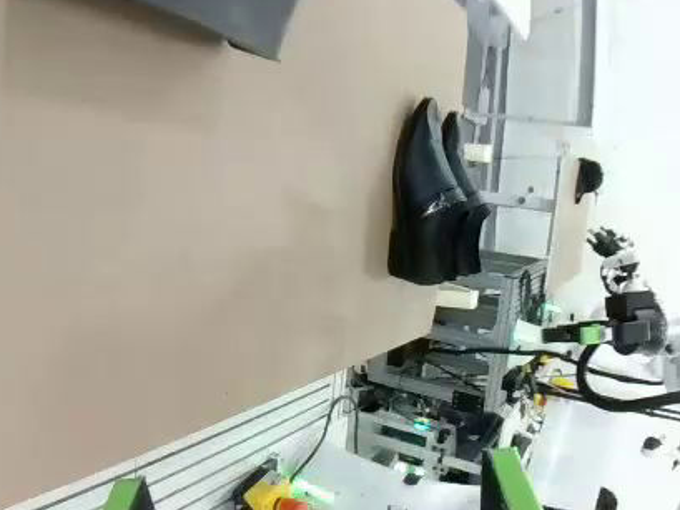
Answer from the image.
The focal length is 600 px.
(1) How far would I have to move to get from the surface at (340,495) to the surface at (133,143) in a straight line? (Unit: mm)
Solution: Around 731 mm, point to point.
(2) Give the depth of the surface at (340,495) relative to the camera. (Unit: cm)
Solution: Approximately 95.8 cm.
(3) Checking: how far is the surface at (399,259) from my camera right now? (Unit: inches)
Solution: The camera is 34.6 in from the surface at (399,259).
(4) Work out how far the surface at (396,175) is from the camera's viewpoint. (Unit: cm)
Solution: About 86.2 cm from the camera.
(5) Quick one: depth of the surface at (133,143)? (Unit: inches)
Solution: Depth: 17.2 in.
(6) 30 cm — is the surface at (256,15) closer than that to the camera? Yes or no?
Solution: No.
